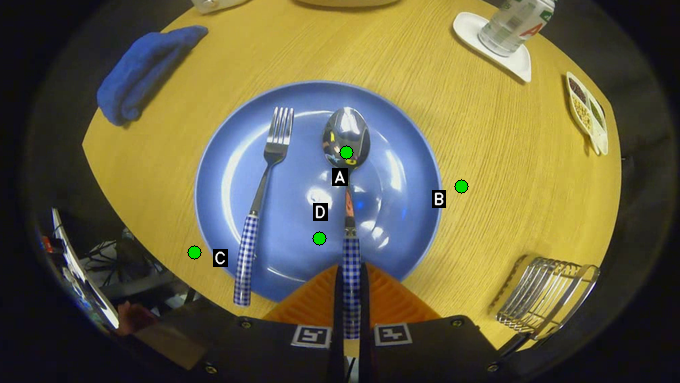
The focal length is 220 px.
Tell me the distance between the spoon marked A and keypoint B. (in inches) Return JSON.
{"answer_in": 4.5}

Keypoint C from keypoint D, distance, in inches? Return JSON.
{"answer_in": 5.4}

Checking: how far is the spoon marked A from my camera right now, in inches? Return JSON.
{"answer_in": 6.5}

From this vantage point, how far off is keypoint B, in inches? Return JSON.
{"answer_in": 7.3}

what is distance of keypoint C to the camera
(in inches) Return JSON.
{"answer_in": 7.3}

